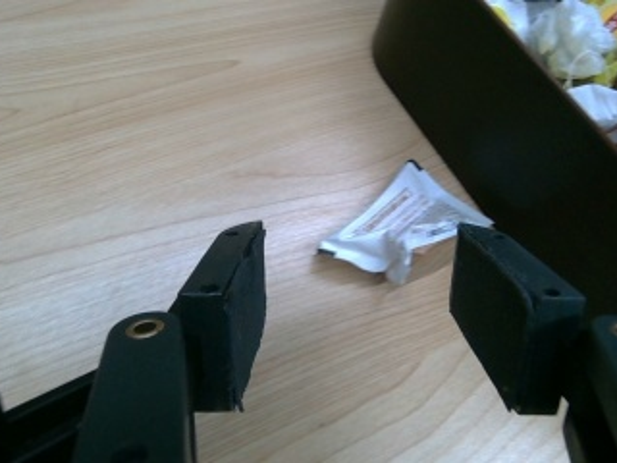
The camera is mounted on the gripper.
- Tell me the distance from the viewpoint to the dark compartment tray at column 529, row 163. Answer in millimeters. Format: JSON
- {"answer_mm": 149}
- Which one's nearer, the surface at column 286, row 384 or the wooden table at column 85, row 145? Format: JSON
- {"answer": "surface at column 286, row 384"}
- Estimate depth: the surface at column 463, row 433. Answer in millimeters. Format: JSON
- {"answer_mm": 140}
- What depth does the camera see the surface at column 477, row 433 at, in millimeters? Format: JSON
- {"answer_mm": 140}
